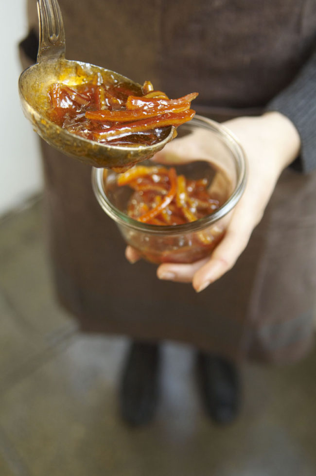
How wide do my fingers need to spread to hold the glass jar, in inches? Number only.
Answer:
4.1
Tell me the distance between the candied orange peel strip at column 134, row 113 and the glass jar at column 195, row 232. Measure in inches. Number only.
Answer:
3.7
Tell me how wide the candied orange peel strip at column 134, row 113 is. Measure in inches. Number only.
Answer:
0.2
